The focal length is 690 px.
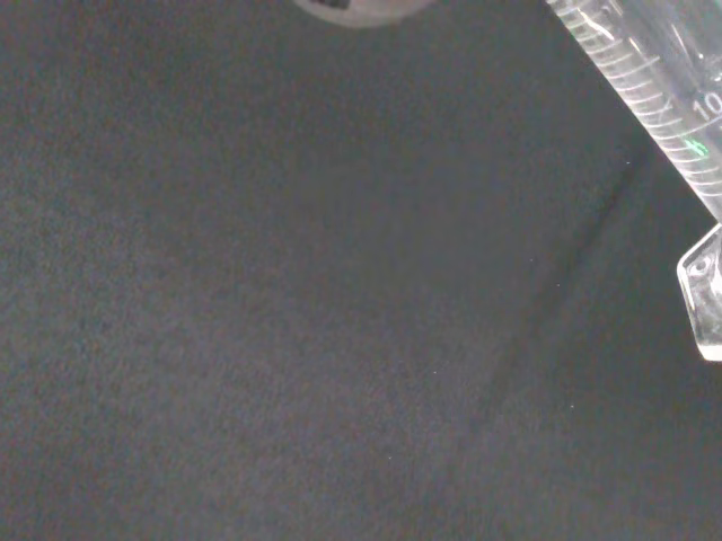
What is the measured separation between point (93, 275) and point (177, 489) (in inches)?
3.86

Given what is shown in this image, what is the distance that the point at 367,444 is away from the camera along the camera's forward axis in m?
0.312

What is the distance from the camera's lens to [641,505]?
35.8cm

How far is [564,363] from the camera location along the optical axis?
0.329 metres

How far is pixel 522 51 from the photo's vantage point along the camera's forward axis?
0.955 ft

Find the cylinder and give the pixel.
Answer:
[648,86]

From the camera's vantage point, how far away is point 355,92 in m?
0.278

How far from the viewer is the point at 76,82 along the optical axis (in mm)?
252

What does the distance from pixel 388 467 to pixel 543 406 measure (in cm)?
8.0

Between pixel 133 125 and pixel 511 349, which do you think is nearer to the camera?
pixel 133 125

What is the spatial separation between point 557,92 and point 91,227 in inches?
7.85

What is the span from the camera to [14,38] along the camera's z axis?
0.244 m

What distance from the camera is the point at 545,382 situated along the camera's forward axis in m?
0.329

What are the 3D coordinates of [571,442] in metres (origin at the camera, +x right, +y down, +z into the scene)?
(0.101, 0.084, 0.339)

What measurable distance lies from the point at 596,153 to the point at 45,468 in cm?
26.8

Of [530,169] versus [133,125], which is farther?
[530,169]

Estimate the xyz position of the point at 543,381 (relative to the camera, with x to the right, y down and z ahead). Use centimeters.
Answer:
(8.5, 5.2, 32.8)

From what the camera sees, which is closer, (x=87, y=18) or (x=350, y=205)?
(x=87, y=18)
